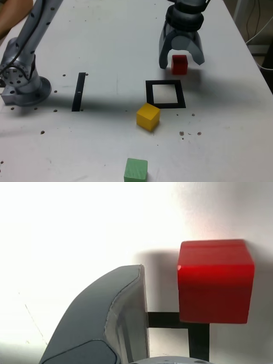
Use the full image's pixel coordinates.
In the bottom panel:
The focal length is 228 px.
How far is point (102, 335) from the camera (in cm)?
7.7
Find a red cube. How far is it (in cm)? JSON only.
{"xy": [215, 281], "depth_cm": 12.4}
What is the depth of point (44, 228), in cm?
17.6
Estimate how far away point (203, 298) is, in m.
0.131
